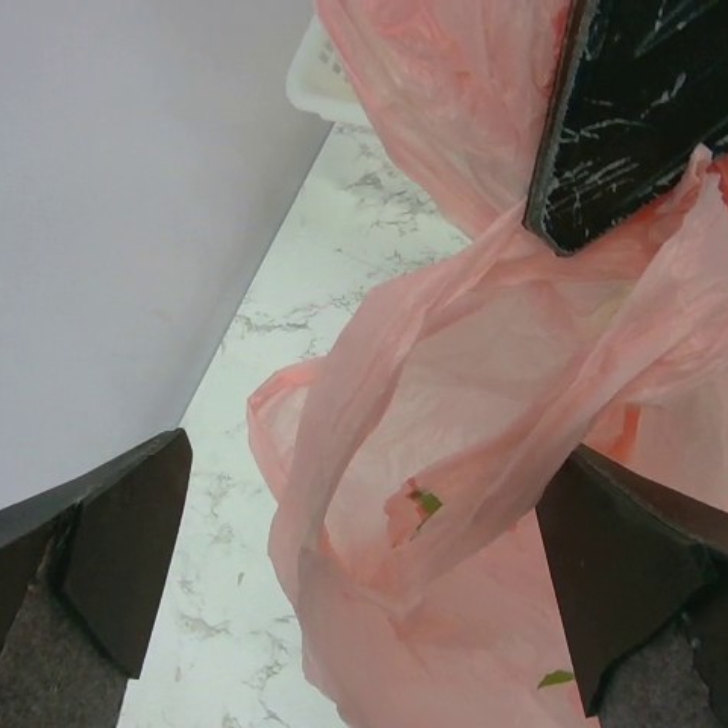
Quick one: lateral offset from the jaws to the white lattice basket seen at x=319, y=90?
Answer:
left: 3.4 centimeters
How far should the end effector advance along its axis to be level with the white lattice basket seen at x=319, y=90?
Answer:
roughly 40.2 centimeters
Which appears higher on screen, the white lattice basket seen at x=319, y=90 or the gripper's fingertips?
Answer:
the white lattice basket seen at x=319, y=90
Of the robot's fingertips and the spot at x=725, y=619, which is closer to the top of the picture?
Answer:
the robot's fingertips
